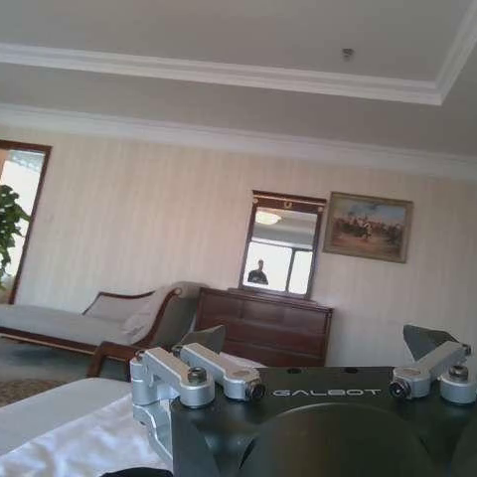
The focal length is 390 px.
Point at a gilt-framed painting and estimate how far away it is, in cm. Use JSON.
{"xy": [368, 228], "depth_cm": 372.9}
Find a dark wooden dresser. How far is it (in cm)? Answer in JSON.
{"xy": [273, 330], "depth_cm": 323.8}
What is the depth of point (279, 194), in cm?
377.0
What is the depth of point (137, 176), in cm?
398.7
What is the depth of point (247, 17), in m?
2.40
